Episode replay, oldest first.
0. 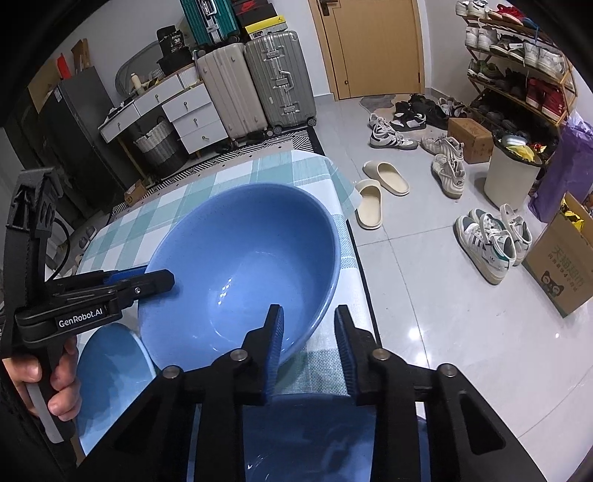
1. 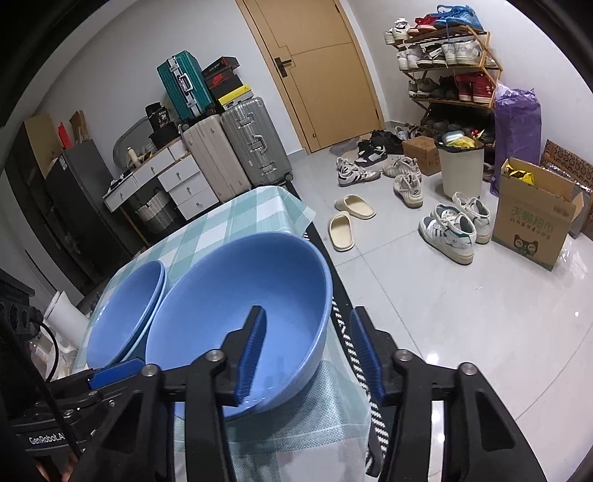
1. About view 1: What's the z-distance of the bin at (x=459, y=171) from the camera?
91.5 centimetres
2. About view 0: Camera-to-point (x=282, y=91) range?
138.8 centimetres
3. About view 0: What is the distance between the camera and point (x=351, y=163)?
121.3 centimetres
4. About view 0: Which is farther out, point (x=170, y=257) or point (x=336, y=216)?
Point (x=336, y=216)
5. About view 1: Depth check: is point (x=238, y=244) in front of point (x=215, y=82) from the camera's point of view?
Yes
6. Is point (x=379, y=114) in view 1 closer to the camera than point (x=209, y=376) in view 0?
No
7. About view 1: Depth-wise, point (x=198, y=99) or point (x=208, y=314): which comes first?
Point (x=208, y=314)
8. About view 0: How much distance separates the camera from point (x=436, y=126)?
130.9 centimetres
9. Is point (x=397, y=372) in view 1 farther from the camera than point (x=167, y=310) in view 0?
No
